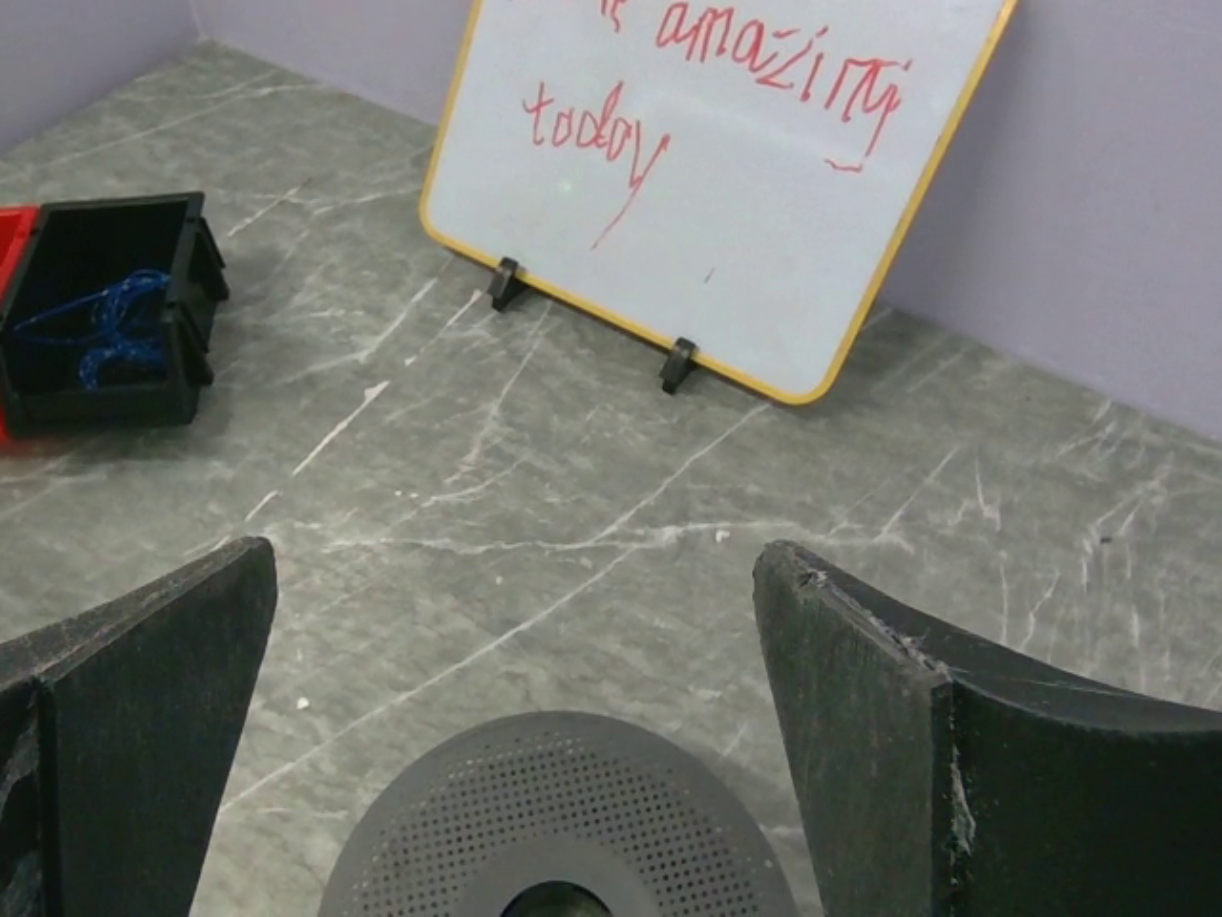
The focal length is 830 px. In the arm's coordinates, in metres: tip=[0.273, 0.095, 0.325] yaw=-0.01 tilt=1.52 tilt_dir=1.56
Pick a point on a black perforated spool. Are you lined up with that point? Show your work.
Black perforated spool: at (556, 797)
Spot straight below the gripper: (547, 862)
Offset right in the image ≈ 0.004 m
Offset up in the image ≈ 0.026 m
Image right, in the arm's axes = (cos(yaw), sin(yaw)) = (cos(-0.01), sin(-0.01)) = (1.000, -0.010)
Image up, in the arm's axes = (-sin(yaw), cos(yaw)) = (0.010, 1.000)
Move = offset right * image right + offset up * image up = 0.004 * (1.000, -0.010) + 0.026 * (0.010, 1.000) = (0.004, 0.026) m
New position = tip + move = (0.273, 0.095) + (0.004, 0.026) = (0.277, 0.121) m
Length of the move = sqrt(0.004^2 + 0.026^2) = 0.026 m
Lined up (within 0.02 m)? 0.026 >= 0.02, so no
